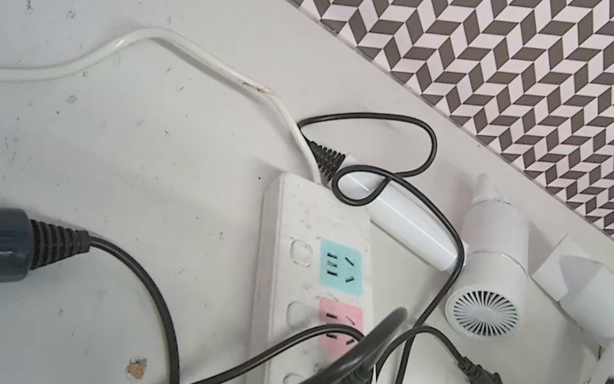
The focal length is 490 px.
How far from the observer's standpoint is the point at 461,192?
0.550 meters

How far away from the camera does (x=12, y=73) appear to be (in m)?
0.325

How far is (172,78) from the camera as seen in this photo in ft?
1.306

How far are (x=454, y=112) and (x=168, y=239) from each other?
0.424 m

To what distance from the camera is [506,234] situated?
0.428m

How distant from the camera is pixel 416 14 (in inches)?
21.09

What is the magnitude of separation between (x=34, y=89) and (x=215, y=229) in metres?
0.136

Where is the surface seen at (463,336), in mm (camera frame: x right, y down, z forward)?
(146, 124, 431)

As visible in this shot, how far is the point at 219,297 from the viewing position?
32.4 cm

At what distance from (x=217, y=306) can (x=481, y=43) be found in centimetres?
41.6

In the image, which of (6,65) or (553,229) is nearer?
(6,65)

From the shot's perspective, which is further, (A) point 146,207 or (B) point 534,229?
(B) point 534,229

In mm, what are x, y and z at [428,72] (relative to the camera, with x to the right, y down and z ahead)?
(152, -133, 582)

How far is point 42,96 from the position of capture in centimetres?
33.0

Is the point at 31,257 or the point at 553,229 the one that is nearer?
the point at 31,257

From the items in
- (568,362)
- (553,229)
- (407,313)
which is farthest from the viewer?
(553,229)

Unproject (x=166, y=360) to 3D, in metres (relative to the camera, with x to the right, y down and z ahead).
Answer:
(-0.076, 0.090, 0.287)

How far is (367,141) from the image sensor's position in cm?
50.1

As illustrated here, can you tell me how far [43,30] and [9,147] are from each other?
0.094 metres

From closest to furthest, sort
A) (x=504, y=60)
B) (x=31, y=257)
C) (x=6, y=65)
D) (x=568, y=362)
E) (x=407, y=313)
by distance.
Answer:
(x=31, y=257) < (x=6, y=65) < (x=407, y=313) < (x=568, y=362) < (x=504, y=60)

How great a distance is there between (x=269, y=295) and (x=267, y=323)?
0.017 m

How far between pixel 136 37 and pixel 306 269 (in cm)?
20.8

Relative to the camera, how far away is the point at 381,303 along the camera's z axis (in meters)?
0.397
